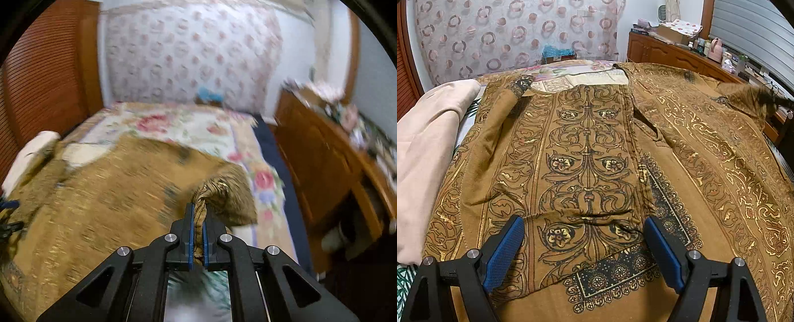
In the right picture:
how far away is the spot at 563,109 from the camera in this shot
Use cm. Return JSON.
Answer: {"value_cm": 19.7}
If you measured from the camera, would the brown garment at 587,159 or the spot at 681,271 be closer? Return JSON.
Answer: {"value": "spot at 681,271"}
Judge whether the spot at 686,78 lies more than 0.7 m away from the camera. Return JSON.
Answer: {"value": false}
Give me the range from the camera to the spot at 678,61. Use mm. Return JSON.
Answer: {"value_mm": 1244}
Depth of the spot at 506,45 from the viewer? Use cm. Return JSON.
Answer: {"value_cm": 129.8}
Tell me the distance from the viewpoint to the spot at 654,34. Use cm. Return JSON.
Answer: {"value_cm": 137.3}
